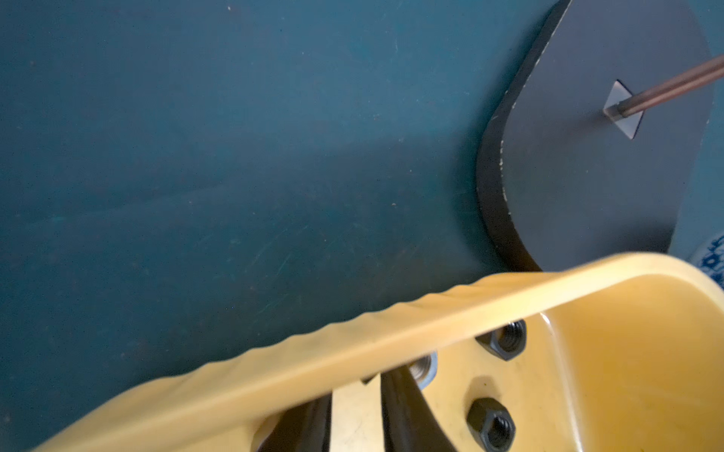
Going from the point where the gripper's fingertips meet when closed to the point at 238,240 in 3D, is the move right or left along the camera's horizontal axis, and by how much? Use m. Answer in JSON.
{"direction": "left", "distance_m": 0.050}

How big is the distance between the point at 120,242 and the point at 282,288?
63 mm

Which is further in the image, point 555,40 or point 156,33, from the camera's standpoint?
point 555,40

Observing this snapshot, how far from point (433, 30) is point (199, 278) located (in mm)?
164

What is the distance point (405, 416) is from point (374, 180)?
87 mm

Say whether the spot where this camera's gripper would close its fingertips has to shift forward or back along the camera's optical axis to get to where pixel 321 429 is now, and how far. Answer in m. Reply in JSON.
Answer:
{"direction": "back", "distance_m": 0.032}

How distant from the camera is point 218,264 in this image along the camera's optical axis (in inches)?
4.06

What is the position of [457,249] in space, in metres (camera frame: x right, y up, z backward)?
(0.050, -0.014, -0.127)

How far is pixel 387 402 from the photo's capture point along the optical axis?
2.90 inches

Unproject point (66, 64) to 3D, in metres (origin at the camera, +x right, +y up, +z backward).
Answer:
(-0.115, 0.058, -0.100)

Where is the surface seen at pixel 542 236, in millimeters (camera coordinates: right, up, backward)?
(87, -8, -119)

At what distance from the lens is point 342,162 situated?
0.394ft

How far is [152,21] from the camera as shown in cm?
10.9

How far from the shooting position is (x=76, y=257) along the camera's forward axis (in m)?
0.093

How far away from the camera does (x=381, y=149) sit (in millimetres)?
125

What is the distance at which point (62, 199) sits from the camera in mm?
94

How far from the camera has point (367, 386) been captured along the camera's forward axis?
109 mm

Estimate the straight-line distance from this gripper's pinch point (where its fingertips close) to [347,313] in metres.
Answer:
0.020

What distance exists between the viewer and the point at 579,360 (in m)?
0.125

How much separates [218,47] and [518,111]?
0.473ft

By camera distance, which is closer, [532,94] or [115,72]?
[115,72]

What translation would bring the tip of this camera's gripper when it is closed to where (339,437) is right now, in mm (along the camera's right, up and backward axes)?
(-8, -34, -9)

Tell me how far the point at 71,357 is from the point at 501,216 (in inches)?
7.05

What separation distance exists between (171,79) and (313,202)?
0.077 m
